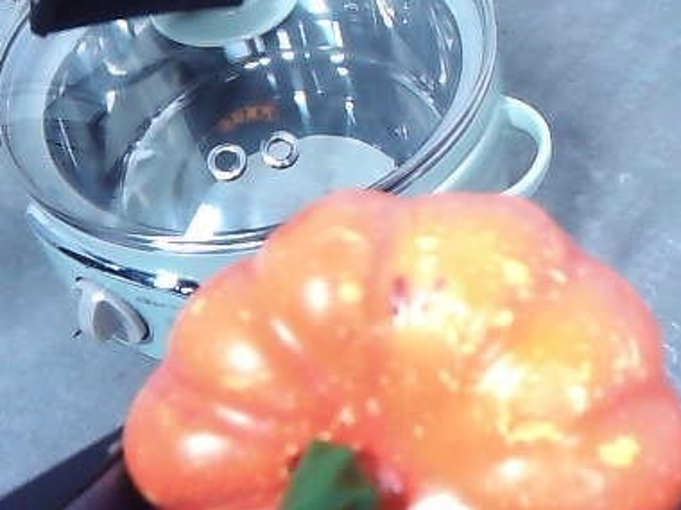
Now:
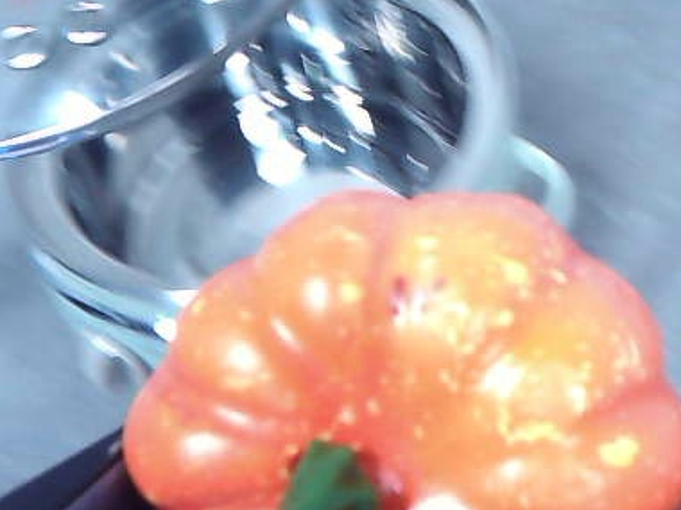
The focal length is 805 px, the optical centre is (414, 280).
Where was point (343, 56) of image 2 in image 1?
[332, 16]
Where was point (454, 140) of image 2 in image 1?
[443, 99]
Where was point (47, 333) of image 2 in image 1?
[39, 292]
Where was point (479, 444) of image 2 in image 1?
moved
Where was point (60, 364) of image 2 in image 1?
[52, 322]
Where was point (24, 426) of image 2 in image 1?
[18, 382]
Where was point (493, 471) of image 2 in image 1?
moved
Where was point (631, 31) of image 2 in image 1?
out of view
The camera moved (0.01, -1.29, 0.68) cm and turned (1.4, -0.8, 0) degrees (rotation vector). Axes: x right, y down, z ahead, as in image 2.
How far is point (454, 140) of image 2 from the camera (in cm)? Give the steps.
Match in image 1: (443, 99)
Lens distortion: small
Without the rotation = (443, 99) rotated by (-1.4, 0.8, 0) degrees = (454, 119)
Shift in y = 119 - 140 = -21 px
Pixels from centre = 119 - 280 = -161 px
Depth = (focal length × move down - pixels from centre × move ahead) / shift = (805 × (-1.29) - (-161) × 0.68) / (-21) = (-1038.45 - (-109.48)) / (-21) = -928.97 / (-21) = 44.2 cm
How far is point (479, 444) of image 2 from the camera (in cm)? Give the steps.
Match in image 1: it moved, so can't triangulate
Depth ≈ 8.6 cm
